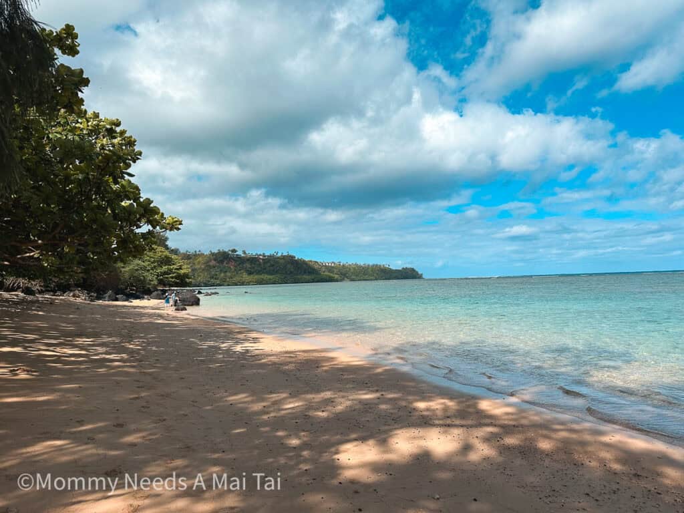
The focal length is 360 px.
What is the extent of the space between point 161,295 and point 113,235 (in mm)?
43510

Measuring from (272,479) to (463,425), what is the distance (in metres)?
2.93

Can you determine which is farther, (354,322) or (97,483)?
(354,322)

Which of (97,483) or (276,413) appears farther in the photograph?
(276,413)

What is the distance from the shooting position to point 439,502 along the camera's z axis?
3127mm

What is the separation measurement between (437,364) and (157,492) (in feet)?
26.4

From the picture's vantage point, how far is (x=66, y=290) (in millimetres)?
33656

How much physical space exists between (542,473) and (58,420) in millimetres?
5400

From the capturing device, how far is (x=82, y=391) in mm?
5402

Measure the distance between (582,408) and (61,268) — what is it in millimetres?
15177

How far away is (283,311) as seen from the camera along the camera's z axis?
1170 inches

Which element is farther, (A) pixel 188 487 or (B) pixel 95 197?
(B) pixel 95 197

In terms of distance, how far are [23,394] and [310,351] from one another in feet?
23.7

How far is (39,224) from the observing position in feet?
26.1

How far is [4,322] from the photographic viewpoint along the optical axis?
1088 cm

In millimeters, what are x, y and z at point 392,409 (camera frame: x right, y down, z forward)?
(796, 2409, 5734)

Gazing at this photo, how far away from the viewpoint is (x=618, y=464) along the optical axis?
159 inches

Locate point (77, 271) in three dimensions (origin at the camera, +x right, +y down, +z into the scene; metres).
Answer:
(-10.13, 0.58, 13.93)

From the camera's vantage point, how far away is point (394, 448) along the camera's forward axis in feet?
13.8

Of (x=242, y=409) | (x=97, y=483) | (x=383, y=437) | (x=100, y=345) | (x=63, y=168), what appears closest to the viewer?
(x=97, y=483)

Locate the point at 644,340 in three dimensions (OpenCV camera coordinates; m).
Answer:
(11.02, 3.07, 13.22)

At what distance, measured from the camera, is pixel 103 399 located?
5160mm

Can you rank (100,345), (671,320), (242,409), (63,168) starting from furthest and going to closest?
1. (671,320)
2. (100,345)
3. (63,168)
4. (242,409)
